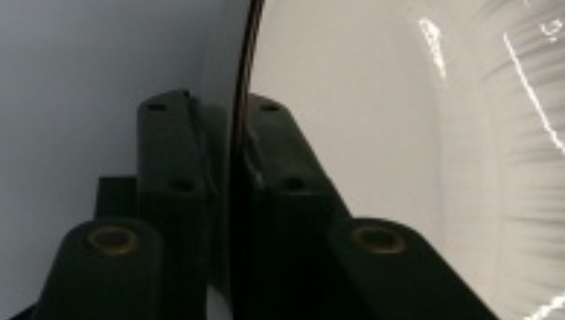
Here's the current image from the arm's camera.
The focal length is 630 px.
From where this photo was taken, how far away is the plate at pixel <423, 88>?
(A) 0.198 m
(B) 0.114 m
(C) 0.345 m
A
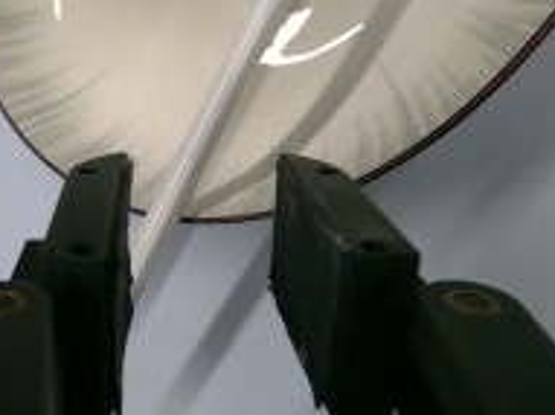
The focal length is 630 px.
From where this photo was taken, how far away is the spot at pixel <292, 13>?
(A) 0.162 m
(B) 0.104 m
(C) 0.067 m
A
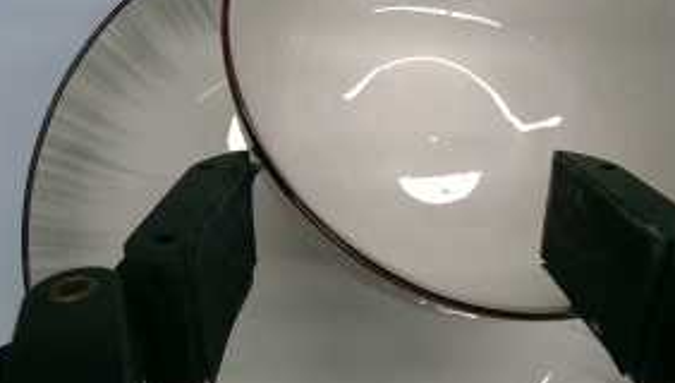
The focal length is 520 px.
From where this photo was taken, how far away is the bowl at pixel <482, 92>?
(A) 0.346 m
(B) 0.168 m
B
